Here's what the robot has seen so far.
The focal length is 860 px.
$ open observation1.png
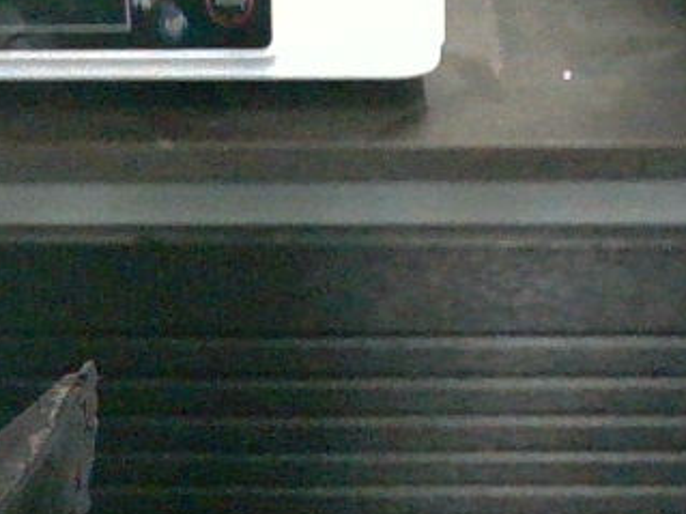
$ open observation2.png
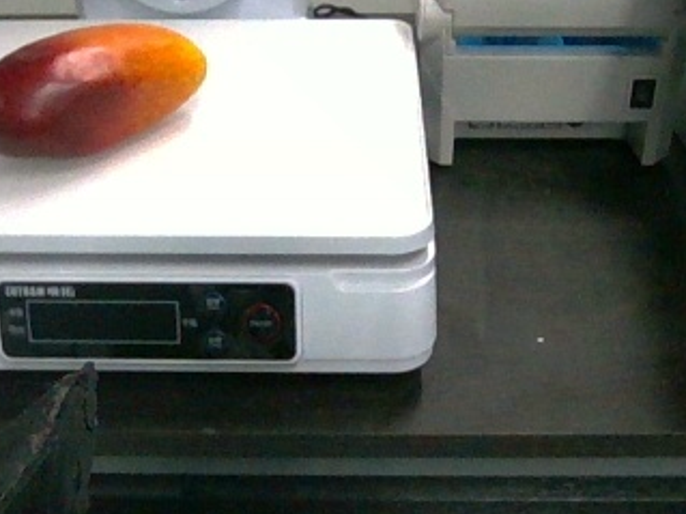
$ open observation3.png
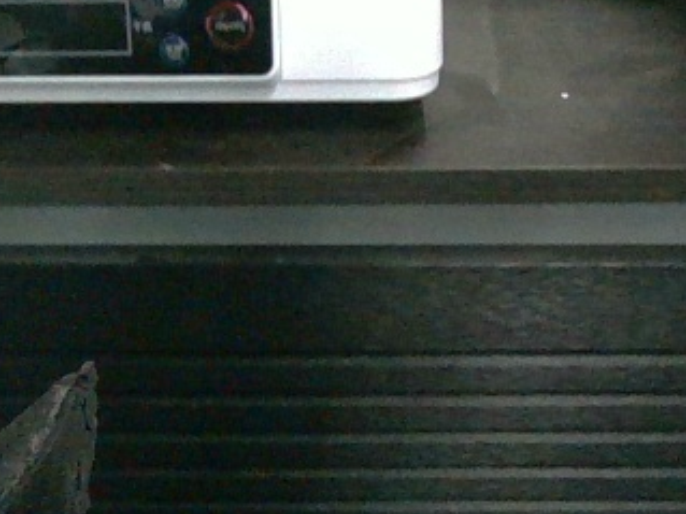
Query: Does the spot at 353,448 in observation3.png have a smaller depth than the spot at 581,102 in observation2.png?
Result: Yes
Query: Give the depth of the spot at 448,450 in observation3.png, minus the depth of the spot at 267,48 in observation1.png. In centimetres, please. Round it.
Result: 7
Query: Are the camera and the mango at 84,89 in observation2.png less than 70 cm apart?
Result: Yes
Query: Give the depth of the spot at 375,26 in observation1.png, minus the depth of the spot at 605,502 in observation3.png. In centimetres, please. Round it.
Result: -8
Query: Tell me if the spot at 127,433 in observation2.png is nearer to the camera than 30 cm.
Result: No
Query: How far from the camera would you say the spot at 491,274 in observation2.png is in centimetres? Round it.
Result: 50
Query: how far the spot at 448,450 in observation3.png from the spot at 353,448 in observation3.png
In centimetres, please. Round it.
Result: 4
